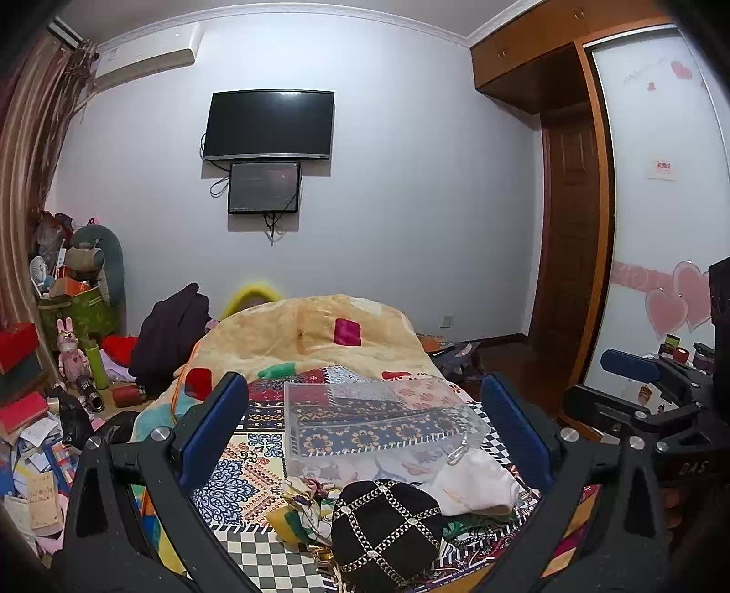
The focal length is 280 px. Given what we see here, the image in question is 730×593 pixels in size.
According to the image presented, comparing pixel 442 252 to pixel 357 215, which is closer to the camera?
pixel 357 215

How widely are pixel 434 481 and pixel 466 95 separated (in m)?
2.268

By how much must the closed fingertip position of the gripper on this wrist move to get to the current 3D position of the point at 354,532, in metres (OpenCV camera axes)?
(-0.009, 0.162, 0.039)

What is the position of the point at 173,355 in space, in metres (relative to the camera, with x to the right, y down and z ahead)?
(-0.583, 0.183, 0.690)

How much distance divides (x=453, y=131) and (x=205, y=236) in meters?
1.753

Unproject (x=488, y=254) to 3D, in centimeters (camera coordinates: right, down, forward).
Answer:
(92.1, -30.3, 195.5)

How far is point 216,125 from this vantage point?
1.195 m

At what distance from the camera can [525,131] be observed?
180.8 cm

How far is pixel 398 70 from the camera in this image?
1.443 meters

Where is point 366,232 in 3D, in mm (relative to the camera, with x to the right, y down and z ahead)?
(5, -373, 1672)

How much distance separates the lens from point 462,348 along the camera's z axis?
5.174 ft

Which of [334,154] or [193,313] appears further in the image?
[334,154]

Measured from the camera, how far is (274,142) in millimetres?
1318

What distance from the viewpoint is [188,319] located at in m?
0.804

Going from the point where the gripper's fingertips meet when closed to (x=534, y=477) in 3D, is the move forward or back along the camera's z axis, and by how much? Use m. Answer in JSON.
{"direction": "back", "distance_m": 0.070}

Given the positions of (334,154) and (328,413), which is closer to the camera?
(328,413)

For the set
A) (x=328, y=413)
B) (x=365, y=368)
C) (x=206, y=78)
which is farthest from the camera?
(x=206, y=78)

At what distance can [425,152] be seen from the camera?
5.376 ft

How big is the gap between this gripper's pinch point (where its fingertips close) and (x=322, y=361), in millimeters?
575

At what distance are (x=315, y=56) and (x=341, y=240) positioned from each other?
4.133ft

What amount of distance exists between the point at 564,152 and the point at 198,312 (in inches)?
101.22

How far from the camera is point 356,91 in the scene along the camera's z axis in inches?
55.98

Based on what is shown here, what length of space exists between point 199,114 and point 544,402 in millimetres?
2731

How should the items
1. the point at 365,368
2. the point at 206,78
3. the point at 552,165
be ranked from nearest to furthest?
the point at 365,368 → the point at 206,78 → the point at 552,165

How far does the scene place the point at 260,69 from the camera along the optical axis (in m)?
1.226

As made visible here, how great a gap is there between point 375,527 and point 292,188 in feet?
4.987

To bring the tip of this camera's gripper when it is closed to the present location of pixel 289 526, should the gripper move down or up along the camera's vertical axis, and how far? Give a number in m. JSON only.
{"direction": "down", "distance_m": 0.176}
